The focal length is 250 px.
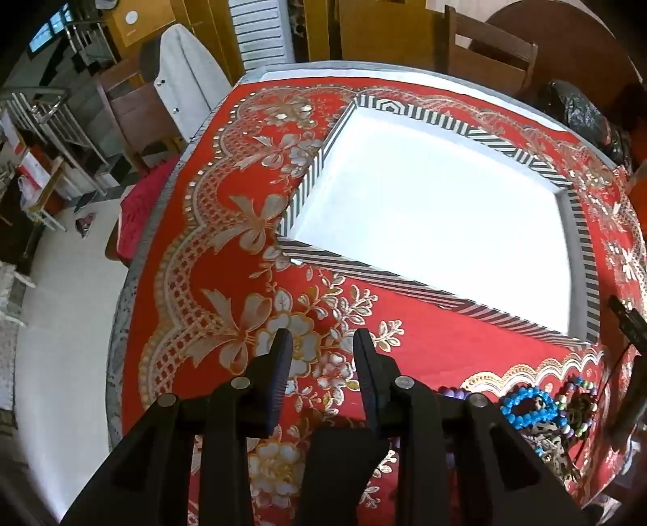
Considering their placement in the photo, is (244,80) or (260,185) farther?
(244,80)

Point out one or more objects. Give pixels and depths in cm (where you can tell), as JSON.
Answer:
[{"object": "striped box", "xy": [501, 312], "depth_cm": 14.4}, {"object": "blue bracelet", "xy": [527, 407]}]

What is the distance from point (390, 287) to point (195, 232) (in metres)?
0.192

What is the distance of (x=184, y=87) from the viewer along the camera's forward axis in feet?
1.685

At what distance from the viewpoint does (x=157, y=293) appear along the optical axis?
0.663 feet

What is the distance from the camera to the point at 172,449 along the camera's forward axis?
0.046m

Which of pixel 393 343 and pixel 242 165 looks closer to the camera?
pixel 393 343

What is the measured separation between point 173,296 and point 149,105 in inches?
32.25

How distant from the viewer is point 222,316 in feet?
0.630

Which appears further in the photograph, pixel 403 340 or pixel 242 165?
pixel 242 165

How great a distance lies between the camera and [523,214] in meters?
0.215

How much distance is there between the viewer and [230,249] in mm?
216

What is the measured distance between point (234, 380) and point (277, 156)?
24.9 centimetres

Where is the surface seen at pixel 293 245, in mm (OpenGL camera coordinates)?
(-22, 19, -179)

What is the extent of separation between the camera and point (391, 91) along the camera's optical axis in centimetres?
31.6

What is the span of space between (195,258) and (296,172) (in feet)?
0.445

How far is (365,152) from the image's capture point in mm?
250

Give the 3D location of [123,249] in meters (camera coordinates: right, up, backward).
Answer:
(-0.659, 0.071, -0.617)
